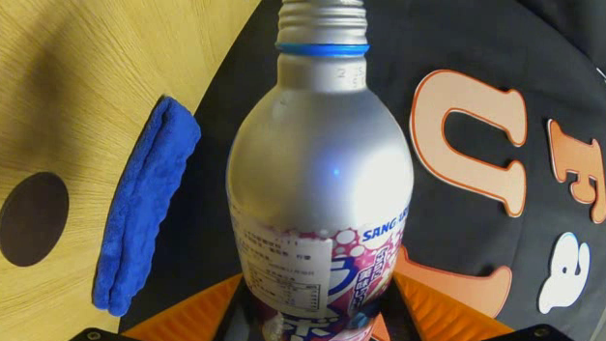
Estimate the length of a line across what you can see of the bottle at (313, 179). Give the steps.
True span: about 5.4 cm
Opposite edges: (227, 161), (409, 201)
Apparent span = sqrt((409 - 227)^2 + (201 - 161)^2) = 186 px
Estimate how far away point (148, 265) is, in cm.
39.4
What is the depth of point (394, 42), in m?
0.556
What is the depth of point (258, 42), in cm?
51.2
